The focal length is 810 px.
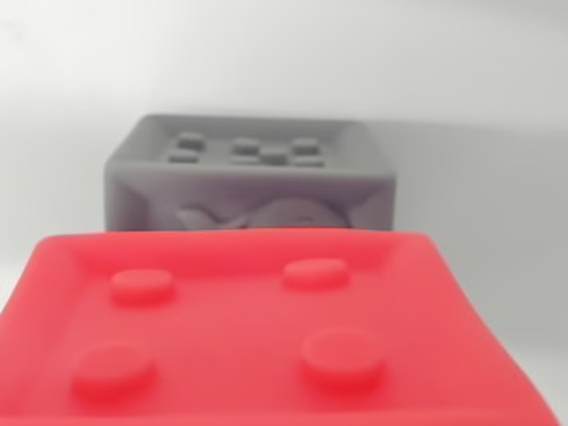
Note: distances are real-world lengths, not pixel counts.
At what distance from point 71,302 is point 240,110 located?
0.11m

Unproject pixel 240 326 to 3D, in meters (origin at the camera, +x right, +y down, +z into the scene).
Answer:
(-0.005, 0.012, 0.086)

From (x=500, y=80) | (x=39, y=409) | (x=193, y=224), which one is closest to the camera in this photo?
(x=39, y=409)

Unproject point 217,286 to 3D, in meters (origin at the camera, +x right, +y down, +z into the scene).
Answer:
(-0.008, 0.009, 0.096)

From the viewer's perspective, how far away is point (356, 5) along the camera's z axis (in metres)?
0.19

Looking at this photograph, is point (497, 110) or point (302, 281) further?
point (497, 110)

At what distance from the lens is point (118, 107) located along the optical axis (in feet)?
0.65

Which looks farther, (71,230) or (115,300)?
(71,230)

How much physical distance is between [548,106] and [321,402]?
0.484 feet

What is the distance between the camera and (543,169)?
0.20 m

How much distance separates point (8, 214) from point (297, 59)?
83mm

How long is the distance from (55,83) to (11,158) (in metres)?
0.02

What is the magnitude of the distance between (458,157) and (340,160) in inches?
1.90

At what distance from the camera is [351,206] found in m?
0.15

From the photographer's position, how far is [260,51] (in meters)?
0.20

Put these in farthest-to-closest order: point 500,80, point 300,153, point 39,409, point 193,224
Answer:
point 500,80, point 300,153, point 193,224, point 39,409

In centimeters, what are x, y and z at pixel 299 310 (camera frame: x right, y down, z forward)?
(0.2, 1.1, 9.0)

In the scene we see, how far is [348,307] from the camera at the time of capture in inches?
3.57

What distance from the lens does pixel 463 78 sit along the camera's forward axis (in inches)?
7.79

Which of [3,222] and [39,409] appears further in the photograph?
[3,222]

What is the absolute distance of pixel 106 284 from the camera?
96 millimetres

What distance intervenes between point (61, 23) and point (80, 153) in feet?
0.10

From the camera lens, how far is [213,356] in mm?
79
